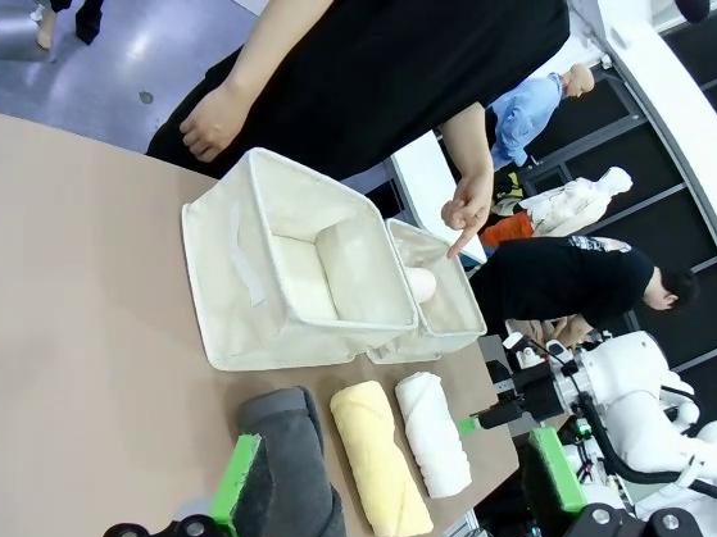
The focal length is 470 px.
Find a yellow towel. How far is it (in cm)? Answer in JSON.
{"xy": [396, 512], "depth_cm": 56.3}
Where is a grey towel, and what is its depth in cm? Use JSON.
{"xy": [305, 535], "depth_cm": 41.8}
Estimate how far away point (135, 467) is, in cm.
35.7
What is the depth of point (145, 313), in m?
0.433
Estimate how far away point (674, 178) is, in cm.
416.4
